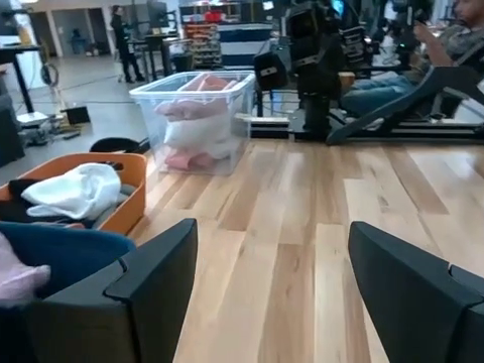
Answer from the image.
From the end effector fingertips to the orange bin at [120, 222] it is 335 mm.
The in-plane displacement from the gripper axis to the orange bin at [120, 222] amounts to 165 mm left and 125 mm down.
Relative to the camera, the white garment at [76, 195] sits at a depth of 372 mm.
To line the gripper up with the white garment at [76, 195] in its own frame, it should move 205 mm left and 83 mm down.
